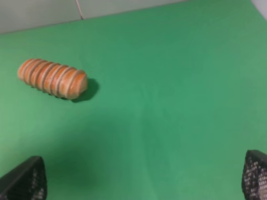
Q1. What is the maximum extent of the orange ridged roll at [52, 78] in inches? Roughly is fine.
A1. around 5 inches

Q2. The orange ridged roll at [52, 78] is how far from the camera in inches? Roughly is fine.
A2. That's 18 inches.

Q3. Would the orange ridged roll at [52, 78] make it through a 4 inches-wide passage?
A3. yep

